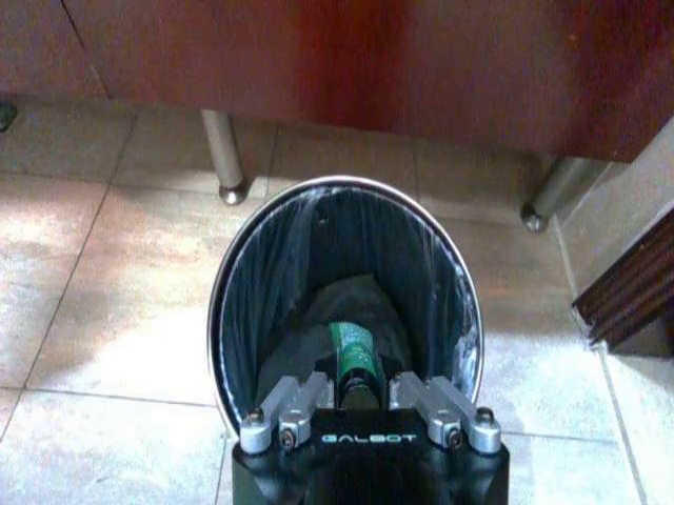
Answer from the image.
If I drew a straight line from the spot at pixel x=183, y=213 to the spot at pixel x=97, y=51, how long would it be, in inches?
11.0 inches.

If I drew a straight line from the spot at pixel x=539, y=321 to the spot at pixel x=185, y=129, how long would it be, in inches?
30.3 inches.

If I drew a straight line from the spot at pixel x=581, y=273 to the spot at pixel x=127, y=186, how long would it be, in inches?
34.4 inches.

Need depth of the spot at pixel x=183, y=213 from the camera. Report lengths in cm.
66.4 centimetres.

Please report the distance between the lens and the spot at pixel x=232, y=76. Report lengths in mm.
430 millimetres.

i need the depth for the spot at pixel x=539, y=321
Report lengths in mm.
618 millimetres.

